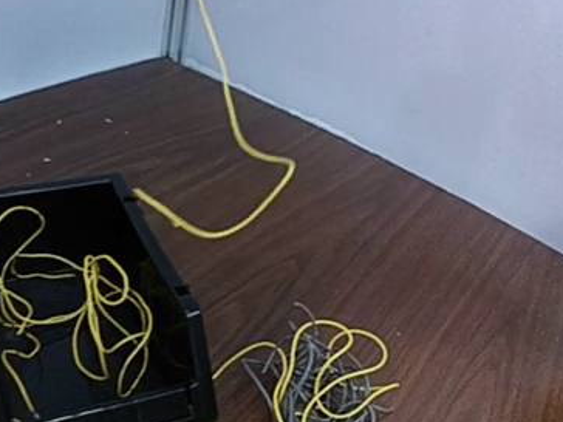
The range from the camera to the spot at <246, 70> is 79.0cm.
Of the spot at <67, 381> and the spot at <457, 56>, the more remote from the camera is the spot at <457, 56>.
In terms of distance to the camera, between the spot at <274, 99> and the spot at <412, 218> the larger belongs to the spot at <274, 99>.
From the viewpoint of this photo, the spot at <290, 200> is 52.6cm away.
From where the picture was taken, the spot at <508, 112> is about 59.4cm away.
